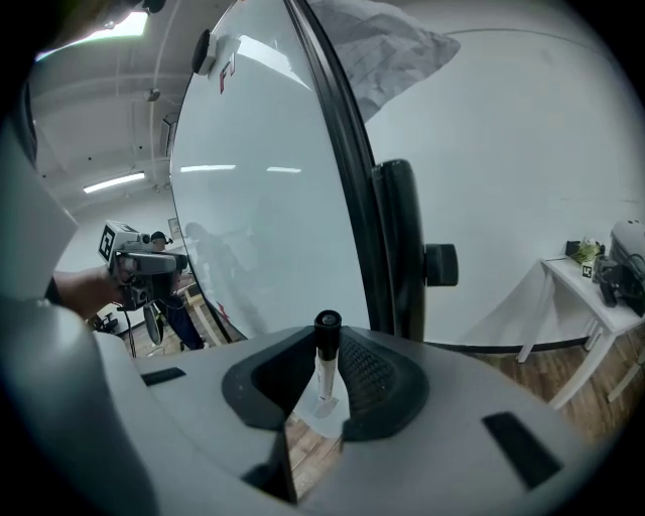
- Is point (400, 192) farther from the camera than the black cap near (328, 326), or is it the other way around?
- The black cap near (328, 326) is further away.
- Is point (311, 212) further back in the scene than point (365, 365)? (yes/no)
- Yes
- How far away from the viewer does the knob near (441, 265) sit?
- 7.0 cm or so.
